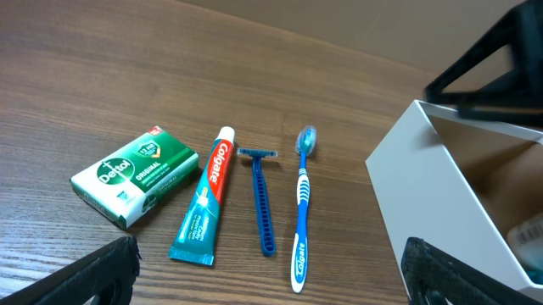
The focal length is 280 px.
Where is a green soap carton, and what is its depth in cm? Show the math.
Pixel: (123, 185)
Endpoints: (94, 207), (176, 139)
Size in the image = sqrt((176 - 94)^2 + (207 - 139)^2) = 107 px
Real size ≈ 8.6 cm
Distance from the camera = focal length * real size / size in the image = 280 * 8.6 / 107 = 22.5 cm
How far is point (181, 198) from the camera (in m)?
0.25
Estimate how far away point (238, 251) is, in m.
0.23
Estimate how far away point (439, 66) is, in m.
0.65
